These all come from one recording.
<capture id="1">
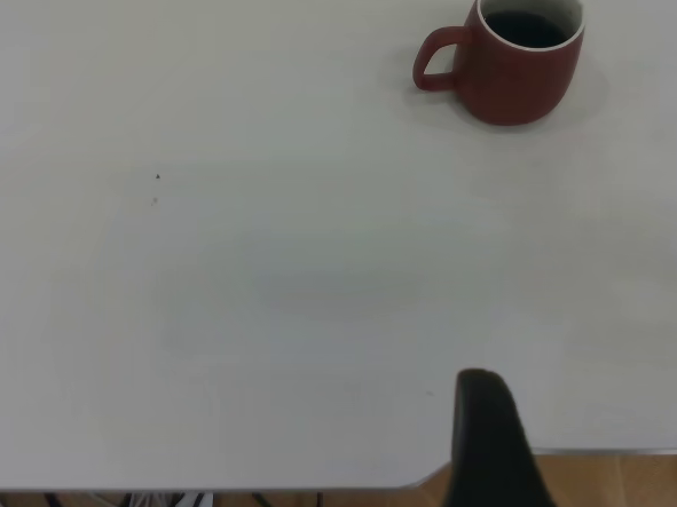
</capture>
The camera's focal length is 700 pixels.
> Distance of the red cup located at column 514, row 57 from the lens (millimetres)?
500 mm
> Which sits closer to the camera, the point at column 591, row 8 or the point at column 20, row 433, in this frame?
The point at column 20, row 433
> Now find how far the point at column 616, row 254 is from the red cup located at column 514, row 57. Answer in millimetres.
163 mm
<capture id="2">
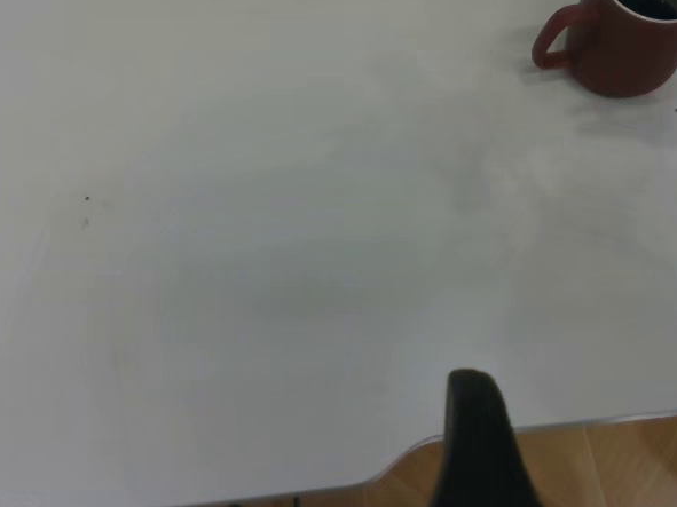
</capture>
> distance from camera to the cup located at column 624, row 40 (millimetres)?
523 mm
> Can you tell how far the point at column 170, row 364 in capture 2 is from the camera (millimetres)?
493 mm
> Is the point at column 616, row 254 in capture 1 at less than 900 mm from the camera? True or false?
True
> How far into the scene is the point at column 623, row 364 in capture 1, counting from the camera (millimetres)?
482 mm
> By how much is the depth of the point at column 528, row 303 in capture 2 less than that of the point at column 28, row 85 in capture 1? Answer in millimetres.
98 mm
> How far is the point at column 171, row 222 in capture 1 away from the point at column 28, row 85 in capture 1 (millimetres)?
189 mm
